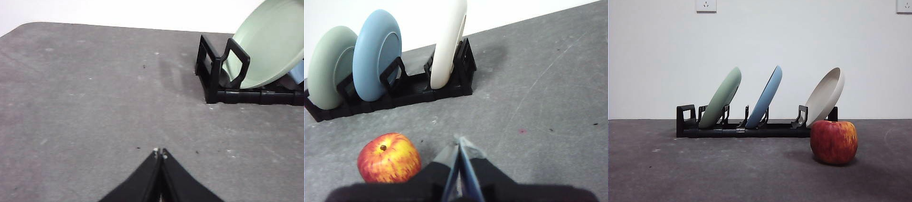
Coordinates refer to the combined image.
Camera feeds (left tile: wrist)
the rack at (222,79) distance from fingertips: 32.2 centimetres
